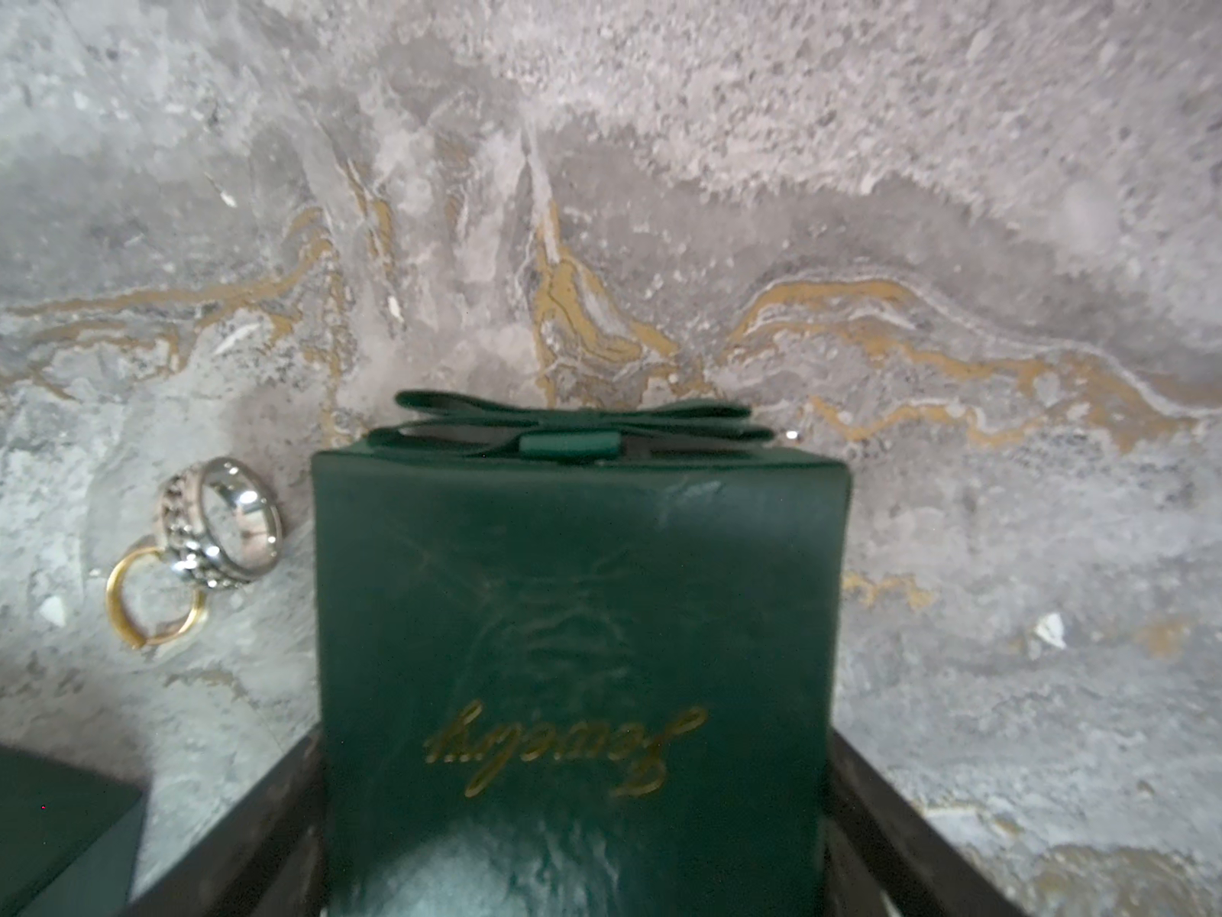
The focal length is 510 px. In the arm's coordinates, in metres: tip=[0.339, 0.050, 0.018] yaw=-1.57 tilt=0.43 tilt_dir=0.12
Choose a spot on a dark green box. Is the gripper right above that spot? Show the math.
Dark green box: pixel (1, 832)
Going straight down, the gripper lands at: (580, 715)
Error right in the image ≈ -0.105 m
Error up in the image ≈ -0.015 m
Image right, in the arm's axes = (cos(yaw), sin(yaw)) = (cos(-1.57), sin(-1.57)) = (0.001, -1.000)
Image up, in the arm's axes = (-sin(yaw), cos(yaw)) = (1.000, 0.001)
Move = error right × image right + error up × image up = -0.105 × (0.001, -1.000) + (-0.015) × (1.000, 0.001) = (-0.015, 0.105) m
New position = tip + move = (0.339, 0.050) + (-0.015, 0.105) = (0.324, 0.155) m
Distance to move = √((-0.015)² + 0.105²) = 0.106 m
Lined up (within 0.02 m)? 0.106 ≥ 0.02, so no
